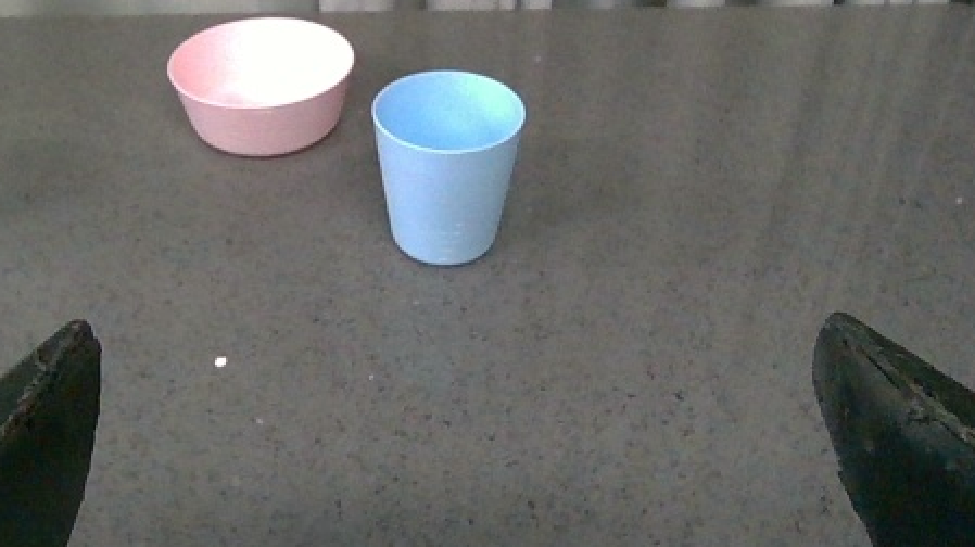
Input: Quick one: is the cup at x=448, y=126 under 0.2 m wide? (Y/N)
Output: Y
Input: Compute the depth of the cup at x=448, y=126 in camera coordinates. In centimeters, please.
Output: The cup at x=448, y=126 sits about 47.4 cm away.
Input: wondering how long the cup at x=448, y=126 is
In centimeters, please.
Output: I make the cup at x=448, y=126 about 10.2 cm.
